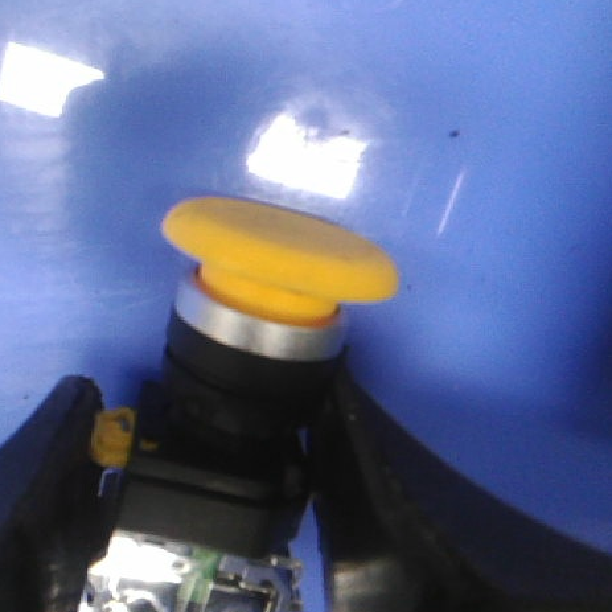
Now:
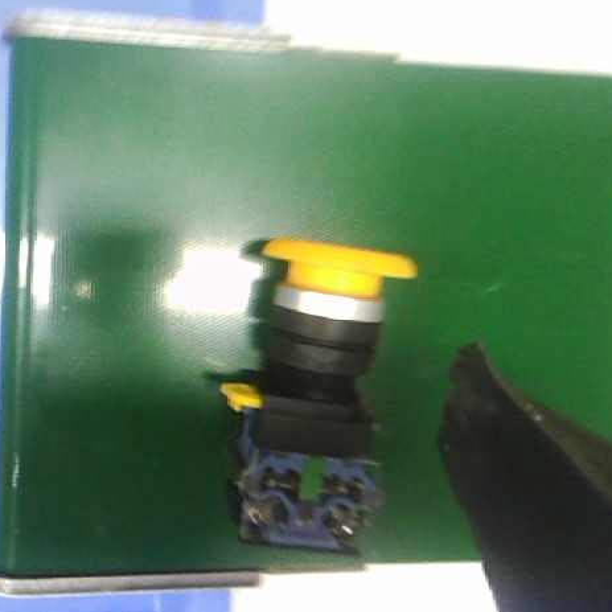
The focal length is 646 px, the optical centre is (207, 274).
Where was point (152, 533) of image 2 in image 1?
out of view
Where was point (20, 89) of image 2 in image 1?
out of view
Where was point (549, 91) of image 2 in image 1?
out of view
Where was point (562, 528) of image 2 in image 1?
on the gripper
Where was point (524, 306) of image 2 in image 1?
out of view
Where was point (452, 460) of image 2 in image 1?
on the gripper
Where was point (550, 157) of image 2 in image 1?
out of view
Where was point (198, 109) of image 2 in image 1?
out of view
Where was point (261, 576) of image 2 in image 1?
out of view
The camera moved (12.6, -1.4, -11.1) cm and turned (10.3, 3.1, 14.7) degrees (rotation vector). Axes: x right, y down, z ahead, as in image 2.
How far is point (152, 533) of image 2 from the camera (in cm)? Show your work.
In image 1: out of view, so can't triangulate
Depth ≈ 18.7 cm
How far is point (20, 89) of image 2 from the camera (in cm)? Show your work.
In image 1: out of view, so can't triangulate
Depth ≈ 18.2 cm
